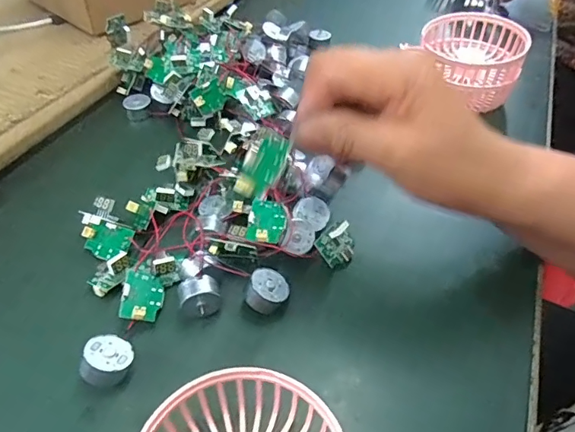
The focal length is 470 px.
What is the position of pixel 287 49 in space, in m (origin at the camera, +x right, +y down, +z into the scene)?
(0.000, -0.170, 0.475)

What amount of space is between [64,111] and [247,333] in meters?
0.251

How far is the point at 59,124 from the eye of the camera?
38.4cm

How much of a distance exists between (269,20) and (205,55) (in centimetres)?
15.8

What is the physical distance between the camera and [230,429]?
227 millimetres

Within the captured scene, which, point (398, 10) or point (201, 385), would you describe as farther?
point (398, 10)

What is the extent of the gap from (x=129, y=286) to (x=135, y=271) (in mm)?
14

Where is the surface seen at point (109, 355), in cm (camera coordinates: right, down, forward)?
(-9.1, 7.2, 24.0)

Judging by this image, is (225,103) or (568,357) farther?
(568,357)

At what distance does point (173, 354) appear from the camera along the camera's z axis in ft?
0.864

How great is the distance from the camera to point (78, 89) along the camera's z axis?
0.409 m

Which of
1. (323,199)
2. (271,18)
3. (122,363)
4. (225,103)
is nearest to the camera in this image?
(122,363)

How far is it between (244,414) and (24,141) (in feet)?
0.893

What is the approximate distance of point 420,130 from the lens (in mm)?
216

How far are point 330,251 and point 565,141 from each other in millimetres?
724

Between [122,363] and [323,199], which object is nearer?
[122,363]

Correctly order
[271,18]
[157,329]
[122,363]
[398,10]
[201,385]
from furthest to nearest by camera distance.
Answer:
1. [398,10]
2. [271,18]
3. [157,329]
4. [122,363]
5. [201,385]

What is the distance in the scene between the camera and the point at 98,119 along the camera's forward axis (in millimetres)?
405

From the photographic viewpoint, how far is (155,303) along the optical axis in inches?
10.75

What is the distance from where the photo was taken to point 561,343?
458 mm

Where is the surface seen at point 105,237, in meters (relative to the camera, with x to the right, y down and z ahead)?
(-0.119, 0.014, 0.305)

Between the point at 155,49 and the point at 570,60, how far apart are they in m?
0.654

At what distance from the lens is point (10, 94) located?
15.50 inches
